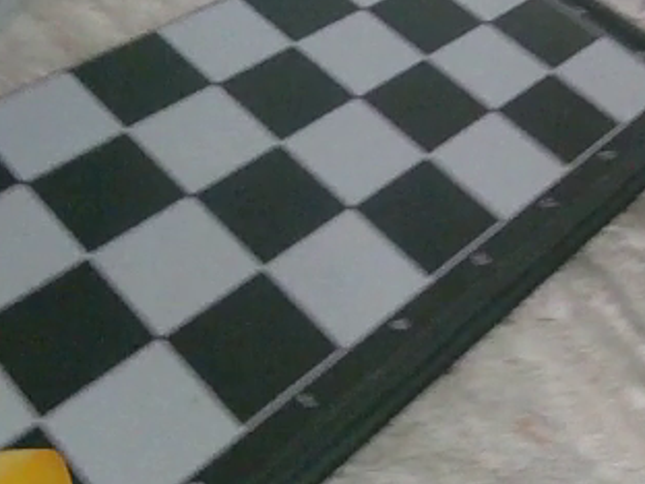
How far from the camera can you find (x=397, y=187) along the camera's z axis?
0.305 m

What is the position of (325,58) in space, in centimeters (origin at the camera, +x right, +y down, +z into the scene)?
(0.2, -7.7, 34.2)

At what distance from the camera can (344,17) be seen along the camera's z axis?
1.175 feet

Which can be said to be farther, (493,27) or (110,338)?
(493,27)

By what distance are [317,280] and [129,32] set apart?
195 millimetres

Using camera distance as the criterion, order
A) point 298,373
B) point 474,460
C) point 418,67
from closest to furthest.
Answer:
1. point 298,373
2. point 474,460
3. point 418,67

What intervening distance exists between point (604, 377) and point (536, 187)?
0.079 metres

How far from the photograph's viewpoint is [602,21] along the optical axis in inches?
14.42

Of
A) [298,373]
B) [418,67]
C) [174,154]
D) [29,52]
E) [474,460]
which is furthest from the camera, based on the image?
[29,52]

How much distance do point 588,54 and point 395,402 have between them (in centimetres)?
18.0

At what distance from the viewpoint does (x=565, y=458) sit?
288 millimetres

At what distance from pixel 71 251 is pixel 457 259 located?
130 mm

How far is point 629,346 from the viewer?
1.031 feet

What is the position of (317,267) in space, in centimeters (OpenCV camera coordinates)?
(-0.1, 0.9, 28.3)

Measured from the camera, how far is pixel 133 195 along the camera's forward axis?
11.75 inches

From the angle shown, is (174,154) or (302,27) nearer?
(174,154)

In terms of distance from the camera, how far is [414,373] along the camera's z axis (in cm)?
29.6

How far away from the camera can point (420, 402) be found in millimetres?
300

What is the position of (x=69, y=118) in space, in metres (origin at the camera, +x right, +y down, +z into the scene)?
(-0.092, -0.046, 0.318)

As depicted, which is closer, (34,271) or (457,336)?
(34,271)

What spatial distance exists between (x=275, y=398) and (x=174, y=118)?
0.121 meters

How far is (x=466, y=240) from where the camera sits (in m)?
0.292

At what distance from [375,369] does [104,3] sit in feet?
0.842
